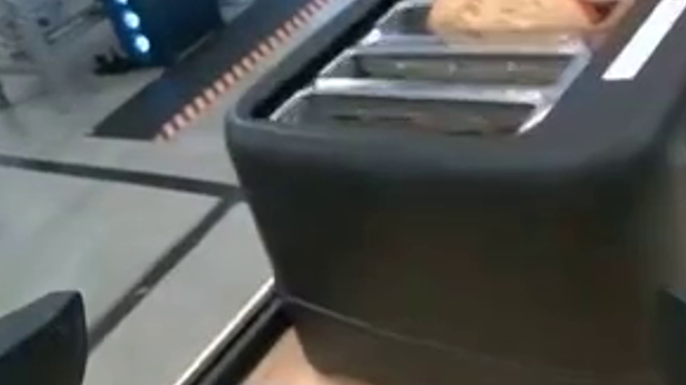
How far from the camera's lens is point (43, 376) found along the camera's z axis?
0.297 feet

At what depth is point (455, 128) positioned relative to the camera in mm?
327

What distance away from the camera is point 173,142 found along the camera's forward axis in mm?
2799

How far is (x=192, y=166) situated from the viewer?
2.590 meters

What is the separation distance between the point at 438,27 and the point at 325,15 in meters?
3.080

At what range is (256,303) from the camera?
49.0 centimetres

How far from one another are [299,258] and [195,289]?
5.478 feet

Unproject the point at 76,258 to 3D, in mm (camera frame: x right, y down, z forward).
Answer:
(-818, 203, 2306)

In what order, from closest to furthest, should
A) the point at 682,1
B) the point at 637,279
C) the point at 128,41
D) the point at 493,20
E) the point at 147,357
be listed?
1. the point at 637,279
2. the point at 682,1
3. the point at 493,20
4. the point at 147,357
5. the point at 128,41

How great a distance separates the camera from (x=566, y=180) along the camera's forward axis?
10.69 inches

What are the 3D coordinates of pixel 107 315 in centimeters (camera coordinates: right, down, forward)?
(-63.3, 33.0, 202.1)

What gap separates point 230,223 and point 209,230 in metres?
0.067

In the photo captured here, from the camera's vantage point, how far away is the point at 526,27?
0.383m

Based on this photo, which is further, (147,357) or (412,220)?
(147,357)

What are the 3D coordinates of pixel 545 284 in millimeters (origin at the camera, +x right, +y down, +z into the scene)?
(78, 36, 301)

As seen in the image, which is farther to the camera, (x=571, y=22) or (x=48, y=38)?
(x=48, y=38)

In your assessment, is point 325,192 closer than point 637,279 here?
No

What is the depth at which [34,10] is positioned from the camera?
3.508 m

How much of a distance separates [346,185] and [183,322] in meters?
1.648

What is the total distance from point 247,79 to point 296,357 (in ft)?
8.907

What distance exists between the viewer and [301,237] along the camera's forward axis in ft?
1.216

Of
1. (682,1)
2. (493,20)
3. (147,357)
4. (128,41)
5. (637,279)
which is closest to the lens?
(637,279)

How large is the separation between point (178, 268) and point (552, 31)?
184.4 cm
